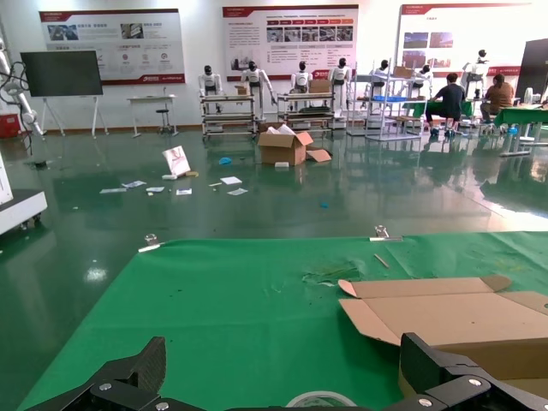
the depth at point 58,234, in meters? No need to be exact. 2.42 m.
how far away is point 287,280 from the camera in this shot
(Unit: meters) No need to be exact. 0.64 m.
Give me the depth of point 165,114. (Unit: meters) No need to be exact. 6.02 m.
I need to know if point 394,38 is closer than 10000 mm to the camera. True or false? True.
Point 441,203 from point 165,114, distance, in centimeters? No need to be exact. 484 cm.
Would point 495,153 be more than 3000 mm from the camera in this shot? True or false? True.
